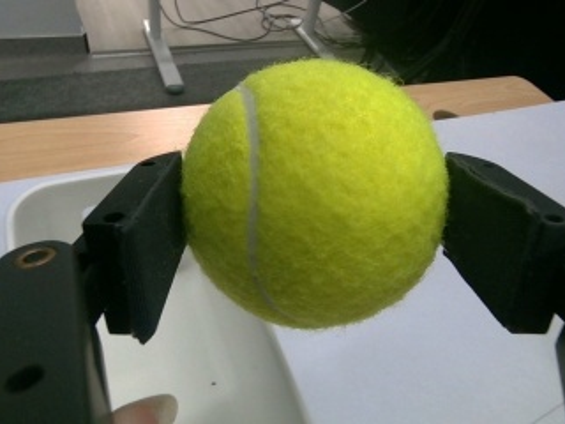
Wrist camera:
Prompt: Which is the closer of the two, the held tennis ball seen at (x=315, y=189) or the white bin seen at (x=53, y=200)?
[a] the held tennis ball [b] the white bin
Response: a

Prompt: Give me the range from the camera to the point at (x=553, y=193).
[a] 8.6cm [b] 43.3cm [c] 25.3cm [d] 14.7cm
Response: b

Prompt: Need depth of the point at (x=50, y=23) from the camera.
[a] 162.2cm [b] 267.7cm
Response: a

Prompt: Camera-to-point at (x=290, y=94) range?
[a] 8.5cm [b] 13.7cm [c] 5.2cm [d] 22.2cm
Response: a

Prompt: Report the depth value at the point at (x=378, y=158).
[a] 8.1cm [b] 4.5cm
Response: a

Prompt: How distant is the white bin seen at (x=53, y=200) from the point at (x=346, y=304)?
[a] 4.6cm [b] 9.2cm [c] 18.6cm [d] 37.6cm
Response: c

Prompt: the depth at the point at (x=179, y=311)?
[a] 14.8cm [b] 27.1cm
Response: b

